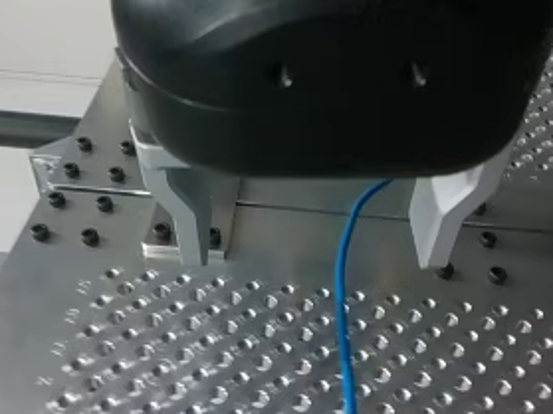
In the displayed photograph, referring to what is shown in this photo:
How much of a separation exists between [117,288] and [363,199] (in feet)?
0.546

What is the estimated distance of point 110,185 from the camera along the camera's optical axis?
39.7cm

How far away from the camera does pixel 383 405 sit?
0.290m

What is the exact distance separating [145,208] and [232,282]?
83 millimetres

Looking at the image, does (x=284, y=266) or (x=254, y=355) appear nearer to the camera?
(x=254, y=355)

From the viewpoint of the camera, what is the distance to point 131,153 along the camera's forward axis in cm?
42.3

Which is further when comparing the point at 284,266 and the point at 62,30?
the point at 62,30

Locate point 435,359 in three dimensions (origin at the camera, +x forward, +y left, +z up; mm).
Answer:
(312, -82, -79)

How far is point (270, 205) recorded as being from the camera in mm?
393

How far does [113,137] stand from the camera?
0.436 meters

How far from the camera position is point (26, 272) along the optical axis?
0.337m

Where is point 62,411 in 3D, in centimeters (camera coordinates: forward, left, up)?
(27.6, 9.9, -9.4)

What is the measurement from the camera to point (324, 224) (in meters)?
0.382

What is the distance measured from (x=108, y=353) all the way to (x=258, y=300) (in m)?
0.084

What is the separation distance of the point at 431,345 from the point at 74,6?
59.89 inches

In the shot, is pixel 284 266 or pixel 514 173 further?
pixel 514 173

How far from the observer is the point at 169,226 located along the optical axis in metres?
0.358
